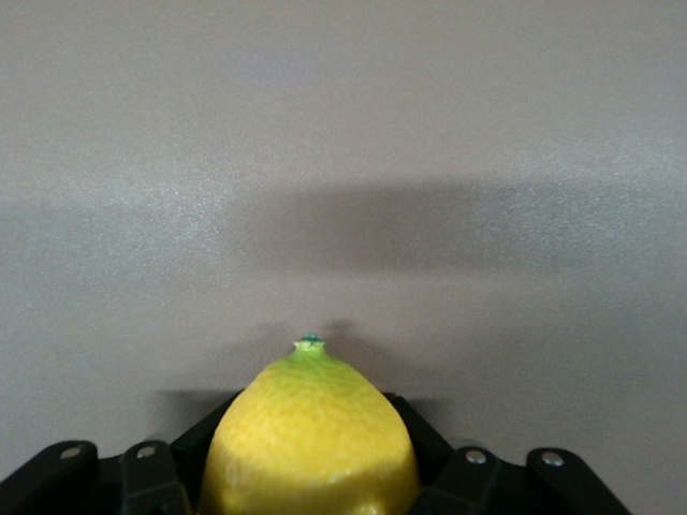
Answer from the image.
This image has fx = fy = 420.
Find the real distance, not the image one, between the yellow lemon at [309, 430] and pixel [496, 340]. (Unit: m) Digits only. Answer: 0.076
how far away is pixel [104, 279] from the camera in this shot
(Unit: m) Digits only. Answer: 0.142
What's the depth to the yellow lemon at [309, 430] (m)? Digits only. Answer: 0.105
